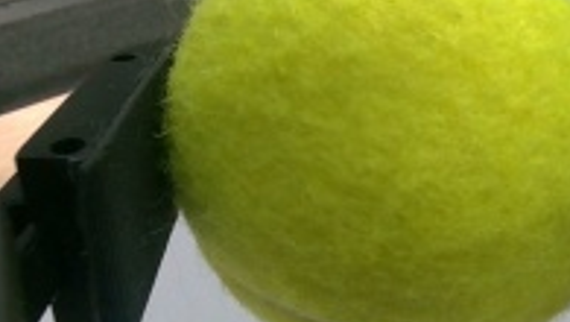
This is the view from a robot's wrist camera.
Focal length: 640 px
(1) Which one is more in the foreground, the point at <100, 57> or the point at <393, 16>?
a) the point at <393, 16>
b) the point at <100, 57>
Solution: a
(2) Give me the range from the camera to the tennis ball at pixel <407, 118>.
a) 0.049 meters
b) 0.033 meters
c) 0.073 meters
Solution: c
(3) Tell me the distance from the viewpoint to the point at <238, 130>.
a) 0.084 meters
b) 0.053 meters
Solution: a
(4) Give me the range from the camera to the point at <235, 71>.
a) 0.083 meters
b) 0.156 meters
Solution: a
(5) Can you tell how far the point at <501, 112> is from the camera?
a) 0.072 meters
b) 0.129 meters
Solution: a
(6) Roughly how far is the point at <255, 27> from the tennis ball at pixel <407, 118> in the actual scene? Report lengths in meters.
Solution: 0.023 meters
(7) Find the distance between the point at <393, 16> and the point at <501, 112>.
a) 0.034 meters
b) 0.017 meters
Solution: b
